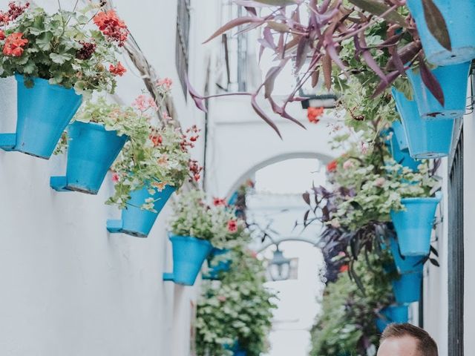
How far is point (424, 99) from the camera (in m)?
2.119
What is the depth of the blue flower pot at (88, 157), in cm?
305.9
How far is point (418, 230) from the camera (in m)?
4.598
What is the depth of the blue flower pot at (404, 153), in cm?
518.8
